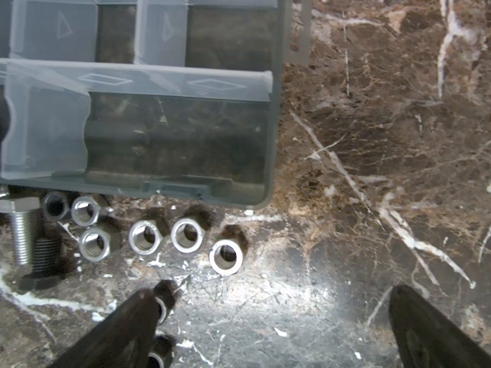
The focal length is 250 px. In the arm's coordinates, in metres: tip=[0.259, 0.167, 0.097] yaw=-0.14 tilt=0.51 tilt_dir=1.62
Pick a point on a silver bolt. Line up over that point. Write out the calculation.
Silver bolt: at (22, 209)
Spot straight below the gripper: (284, 238)
Gap right in the image ≈ -0.188 m
Gap up in the image ≈ 0.021 m
Image right, in the arm's axes = (cos(yaw), sin(yaw)) = (cos(-0.14), sin(-0.14)) = (0.990, -0.140)
Image up, in the arm's axes = (-sin(yaw), cos(yaw)) = (0.140, 0.990)
Move = gap right * image right + gap up * image up = -0.188 * (0.990, -0.140) + 0.021 * (0.140, 0.990) = (-0.183, 0.047) m
Goal = tip + move = (0.259, 0.167) + (-0.183, 0.047) = (0.076, 0.214) m
Distance to move = sqrt((-0.183)^2 + 0.047^2) = 0.189 m
Lined up already (within 0.02 m)? 0.189 >= 0.02, so no
